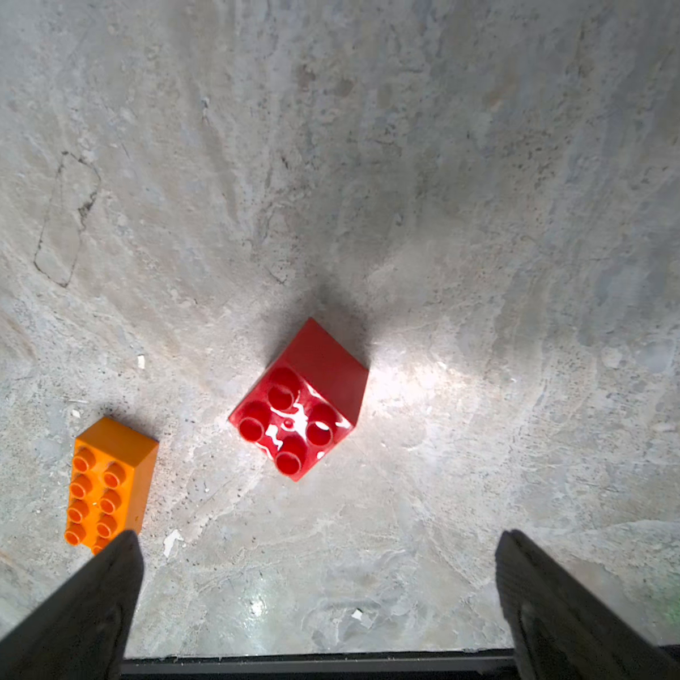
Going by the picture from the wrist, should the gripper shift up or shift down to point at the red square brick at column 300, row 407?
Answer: Up.
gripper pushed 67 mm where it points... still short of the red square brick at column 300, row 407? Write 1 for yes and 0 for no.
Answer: 0
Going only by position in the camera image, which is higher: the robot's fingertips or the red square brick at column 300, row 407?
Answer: The red square brick at column 300, row 407.
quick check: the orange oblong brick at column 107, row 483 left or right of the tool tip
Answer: Left.
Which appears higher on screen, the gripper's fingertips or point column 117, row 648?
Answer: The gripper's fingertips.
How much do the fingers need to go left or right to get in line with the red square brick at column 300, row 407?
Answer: Left 6 mm.
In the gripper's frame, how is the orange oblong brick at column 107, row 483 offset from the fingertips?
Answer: Left 100 mm, down 52 mm and forward 70 mm.
